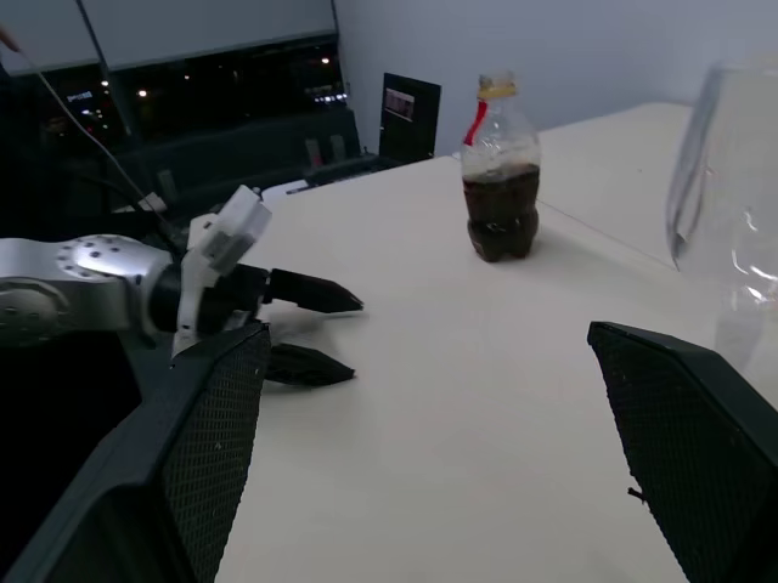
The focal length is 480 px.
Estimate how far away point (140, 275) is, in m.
0.33
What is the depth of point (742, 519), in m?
0.06
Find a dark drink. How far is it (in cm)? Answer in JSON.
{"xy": [500, 219], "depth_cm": 40.5}
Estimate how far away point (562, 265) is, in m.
0.42
